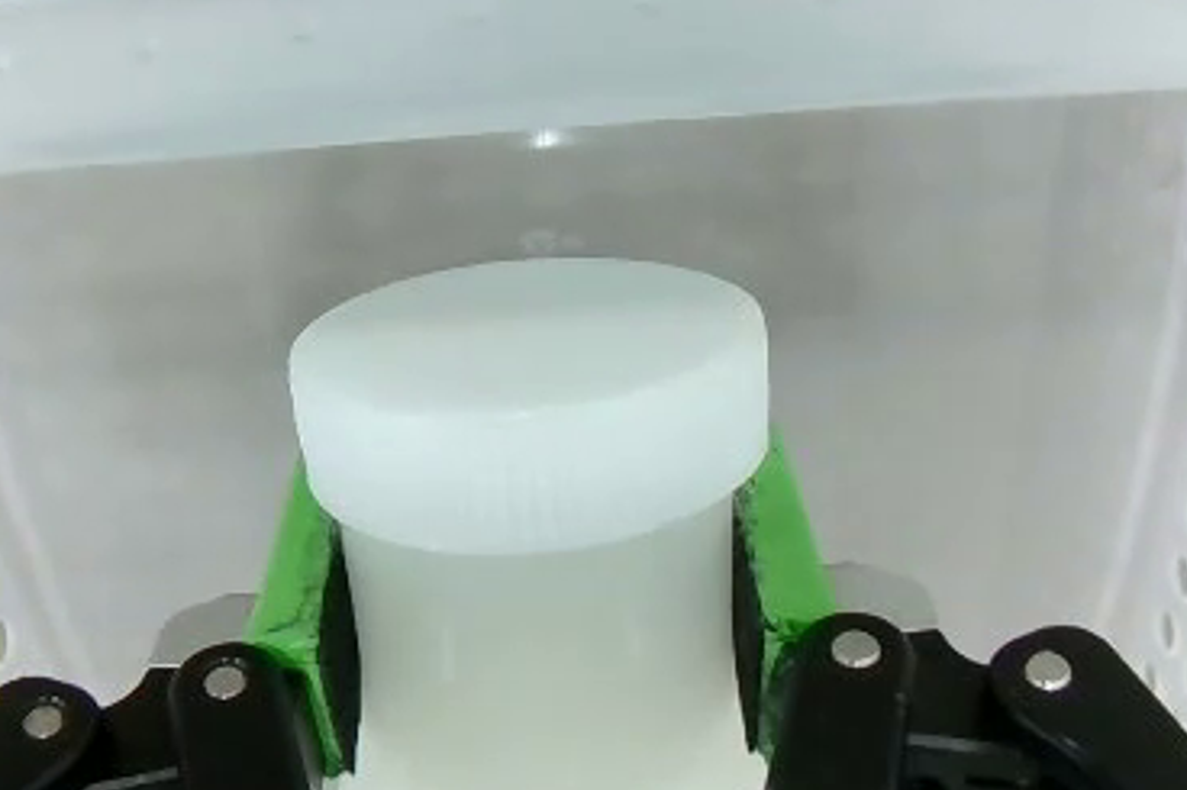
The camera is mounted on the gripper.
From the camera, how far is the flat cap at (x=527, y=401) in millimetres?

Estimated at 116 mm.

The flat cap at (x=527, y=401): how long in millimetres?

I make the flat cap at (x=527, y=401) about 52 mm.

